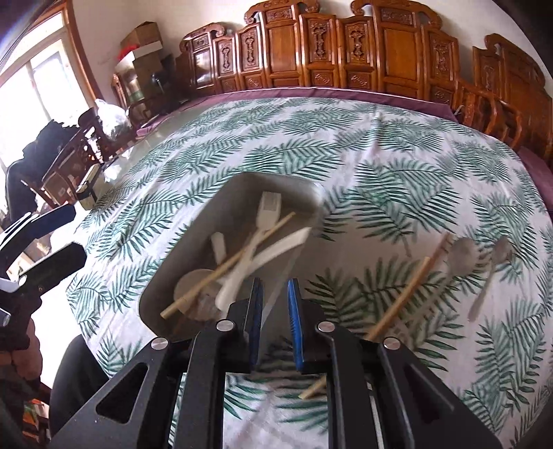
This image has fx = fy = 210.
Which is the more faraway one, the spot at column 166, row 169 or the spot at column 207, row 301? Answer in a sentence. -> That's the spot at column 166, row 169.
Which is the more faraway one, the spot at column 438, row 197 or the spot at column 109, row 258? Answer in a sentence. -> That's the spot at column 109, row 258.
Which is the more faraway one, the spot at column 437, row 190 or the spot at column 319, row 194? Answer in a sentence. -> That's the spot at column 437, row 190.
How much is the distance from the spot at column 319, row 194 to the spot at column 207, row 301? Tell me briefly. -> approx 154 mm
